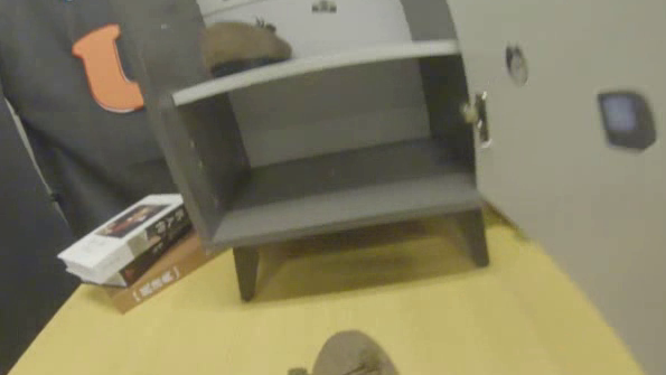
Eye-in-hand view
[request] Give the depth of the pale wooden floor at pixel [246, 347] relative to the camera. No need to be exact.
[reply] About 41cm.
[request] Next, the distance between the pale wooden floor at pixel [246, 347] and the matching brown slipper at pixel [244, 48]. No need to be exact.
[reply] Looks like 43cm.
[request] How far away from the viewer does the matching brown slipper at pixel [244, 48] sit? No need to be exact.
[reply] Close to 42cm.
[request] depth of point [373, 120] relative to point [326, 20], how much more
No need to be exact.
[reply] By about 13cm.
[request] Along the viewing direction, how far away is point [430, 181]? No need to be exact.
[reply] 51cm from the camera.
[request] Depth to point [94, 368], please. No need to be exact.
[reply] Depth: 39cm.
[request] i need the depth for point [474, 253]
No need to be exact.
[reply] Roughly 52cm from the viewpoint.
